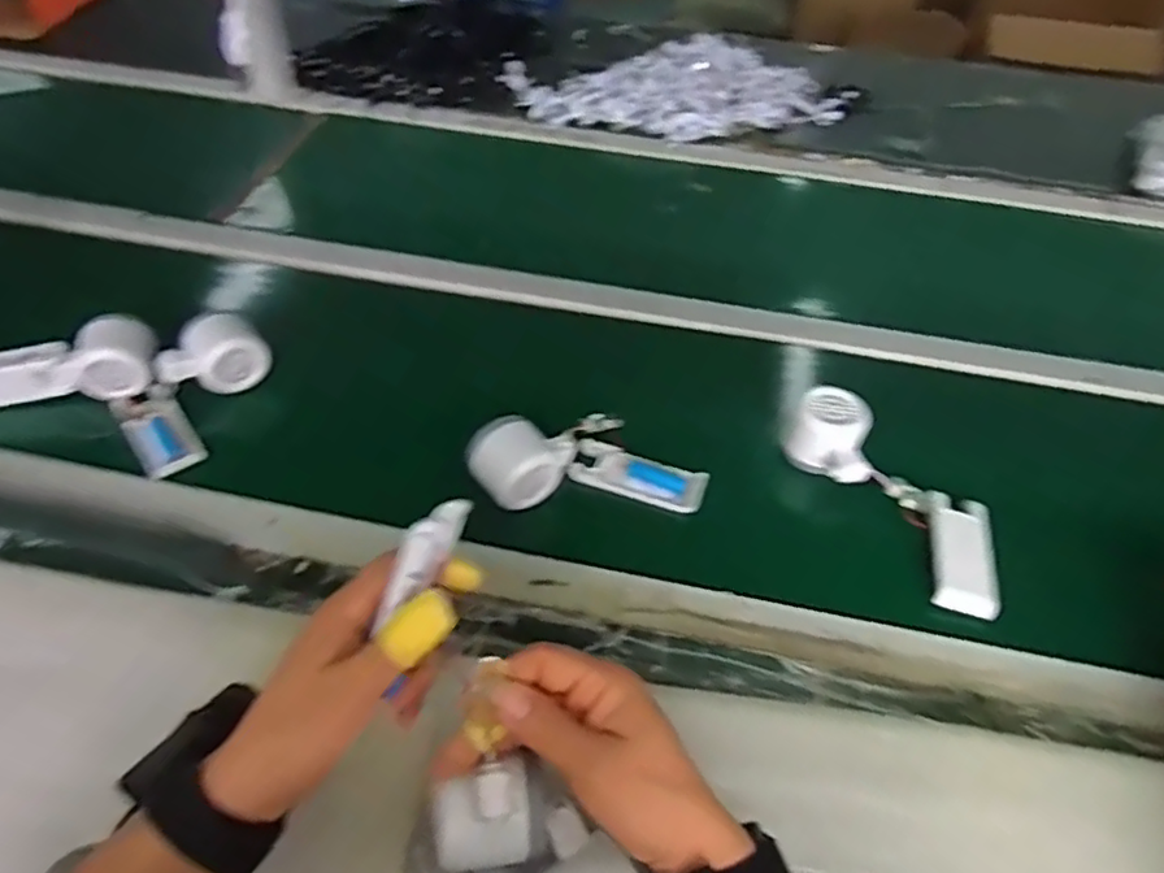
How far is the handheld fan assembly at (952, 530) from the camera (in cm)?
58.6
